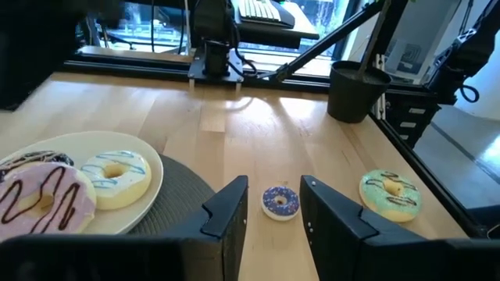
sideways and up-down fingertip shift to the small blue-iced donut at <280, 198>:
25 mm right; 122 mm down
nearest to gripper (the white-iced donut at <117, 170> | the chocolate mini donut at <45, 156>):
the white-iced donut
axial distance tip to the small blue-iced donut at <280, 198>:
184 mm
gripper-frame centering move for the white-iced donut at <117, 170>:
175 mm left; 80 mm down
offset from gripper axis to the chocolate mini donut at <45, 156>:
261 mm left; 63 mm down
